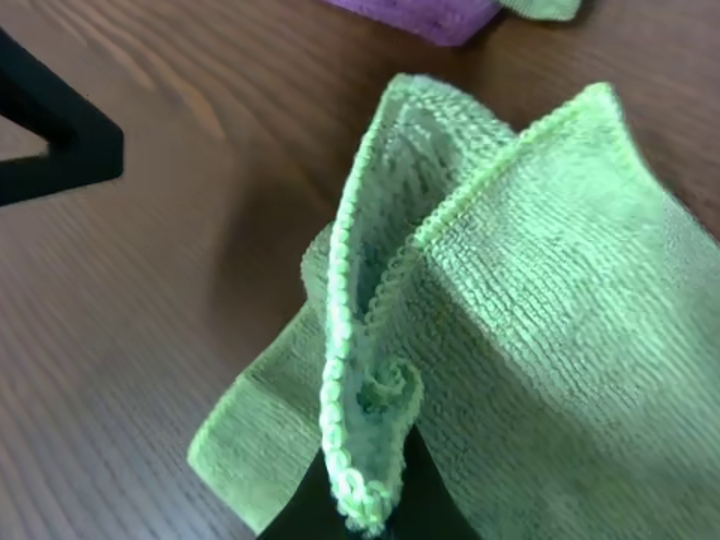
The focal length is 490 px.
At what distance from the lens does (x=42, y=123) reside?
0.386 ft

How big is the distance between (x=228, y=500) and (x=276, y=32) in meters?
0.236

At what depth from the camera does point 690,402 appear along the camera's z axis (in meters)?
0.140

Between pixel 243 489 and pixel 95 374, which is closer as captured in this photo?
pixel 243 489

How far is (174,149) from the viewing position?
252mm

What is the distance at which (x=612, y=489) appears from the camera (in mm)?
138

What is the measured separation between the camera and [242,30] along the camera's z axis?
278 millimetres

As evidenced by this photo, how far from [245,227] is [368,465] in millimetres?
170

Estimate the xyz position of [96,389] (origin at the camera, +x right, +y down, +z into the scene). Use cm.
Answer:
(-11.1, 5.0, 20.7)

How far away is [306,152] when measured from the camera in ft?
0.764

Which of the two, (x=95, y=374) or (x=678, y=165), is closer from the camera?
(x=678, y=165)

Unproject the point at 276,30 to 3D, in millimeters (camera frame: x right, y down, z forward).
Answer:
(-46, -134, 272)

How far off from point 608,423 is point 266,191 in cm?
16.7

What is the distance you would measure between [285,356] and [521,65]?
171mm

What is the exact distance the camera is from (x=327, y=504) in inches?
2.34

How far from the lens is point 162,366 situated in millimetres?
204

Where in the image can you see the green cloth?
(600, 300)

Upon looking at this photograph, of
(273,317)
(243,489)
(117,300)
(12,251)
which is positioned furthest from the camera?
(12,251)
